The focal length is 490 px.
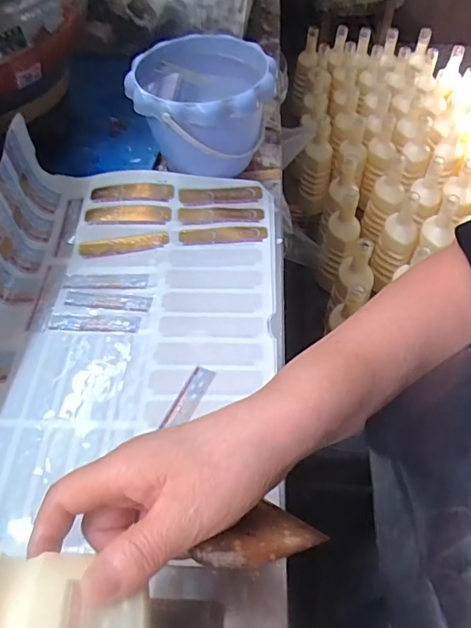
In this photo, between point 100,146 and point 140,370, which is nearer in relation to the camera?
point 140,370

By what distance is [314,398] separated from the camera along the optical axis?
257 mm

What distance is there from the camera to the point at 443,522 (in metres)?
0.203

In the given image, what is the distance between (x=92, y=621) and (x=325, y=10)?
88.71 inches

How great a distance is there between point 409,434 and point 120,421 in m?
0.228

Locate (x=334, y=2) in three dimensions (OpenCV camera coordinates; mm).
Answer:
(372, -1170, 1833)

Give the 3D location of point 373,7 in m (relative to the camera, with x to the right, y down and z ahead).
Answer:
(0.539, -1.201, 1.914)

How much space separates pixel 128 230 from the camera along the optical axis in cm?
51.7

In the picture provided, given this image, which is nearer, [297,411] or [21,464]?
[297,411]

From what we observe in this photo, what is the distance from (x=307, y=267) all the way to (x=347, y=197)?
0.188 metres

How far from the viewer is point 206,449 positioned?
23.8cm

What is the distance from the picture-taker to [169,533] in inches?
8.78

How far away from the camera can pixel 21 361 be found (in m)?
0.427

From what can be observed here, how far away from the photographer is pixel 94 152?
600 millimetres

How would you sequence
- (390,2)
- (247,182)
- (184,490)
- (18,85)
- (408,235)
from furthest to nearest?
(390,2), (408,235), (247,182), (18,85), (184,490)

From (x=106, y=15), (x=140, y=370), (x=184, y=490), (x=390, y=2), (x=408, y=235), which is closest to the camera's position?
(x=184, y=490)

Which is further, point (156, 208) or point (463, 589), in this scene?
point (156, 208)

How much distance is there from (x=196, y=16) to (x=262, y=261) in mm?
406

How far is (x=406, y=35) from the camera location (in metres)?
2.314

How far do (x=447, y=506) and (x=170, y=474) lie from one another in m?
0.123

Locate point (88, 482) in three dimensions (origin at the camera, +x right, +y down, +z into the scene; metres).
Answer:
(-0.074, 0.084, 0.246)

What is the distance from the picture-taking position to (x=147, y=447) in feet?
0.812

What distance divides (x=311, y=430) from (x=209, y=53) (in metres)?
0.467
